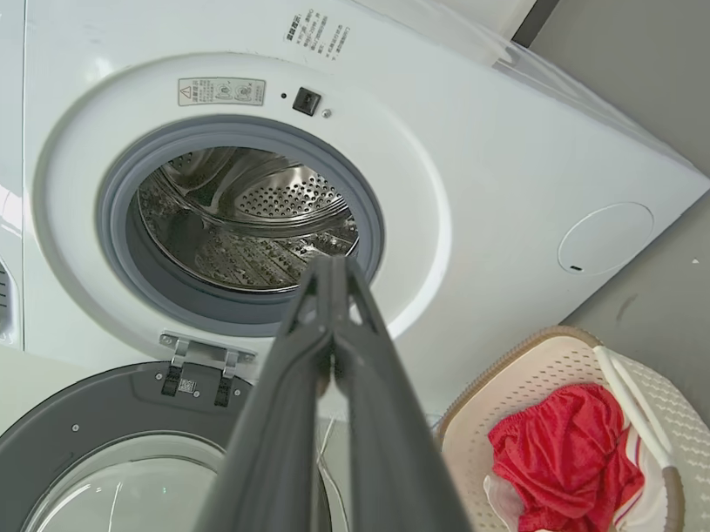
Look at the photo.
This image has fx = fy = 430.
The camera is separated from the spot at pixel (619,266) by 0.573 meters.
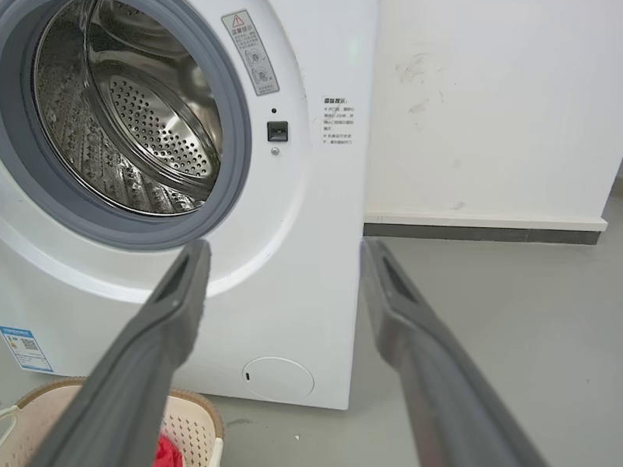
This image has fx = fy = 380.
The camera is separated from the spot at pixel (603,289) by 0.947 meters.
